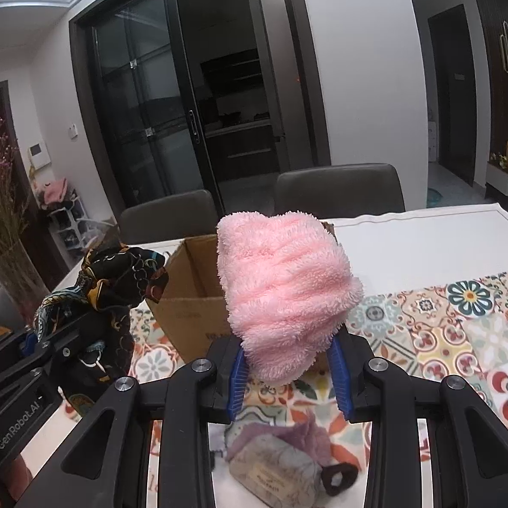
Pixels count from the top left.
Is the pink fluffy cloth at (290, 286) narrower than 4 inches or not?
Yes.
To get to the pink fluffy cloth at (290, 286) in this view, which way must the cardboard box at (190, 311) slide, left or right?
right
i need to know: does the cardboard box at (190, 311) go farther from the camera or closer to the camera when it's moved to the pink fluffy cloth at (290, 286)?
closer
